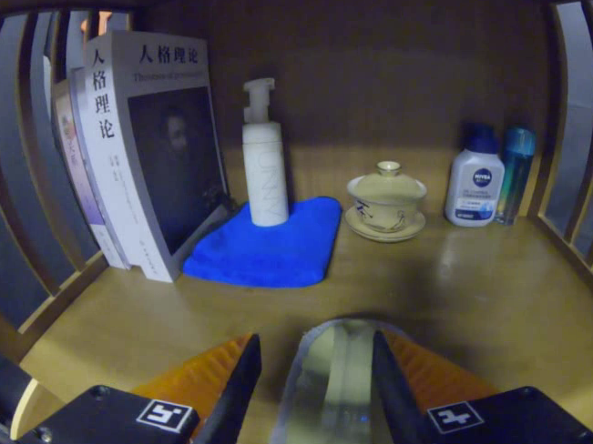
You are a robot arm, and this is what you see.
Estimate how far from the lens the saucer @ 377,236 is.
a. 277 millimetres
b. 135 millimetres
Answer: a. 277 millimetres
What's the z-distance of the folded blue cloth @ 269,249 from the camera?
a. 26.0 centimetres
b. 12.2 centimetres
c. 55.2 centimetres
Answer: a. 26.0 centimetres
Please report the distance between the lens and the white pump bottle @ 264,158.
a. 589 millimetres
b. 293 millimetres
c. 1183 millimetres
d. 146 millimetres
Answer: b. 293 millimetres
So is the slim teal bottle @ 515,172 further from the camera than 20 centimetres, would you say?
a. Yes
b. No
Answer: a. Yes
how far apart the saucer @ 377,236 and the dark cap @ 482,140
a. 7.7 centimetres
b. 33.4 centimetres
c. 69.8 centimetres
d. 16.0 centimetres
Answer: d. 16.0 centimetres
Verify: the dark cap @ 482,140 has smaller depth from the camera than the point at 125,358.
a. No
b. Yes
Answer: a. No
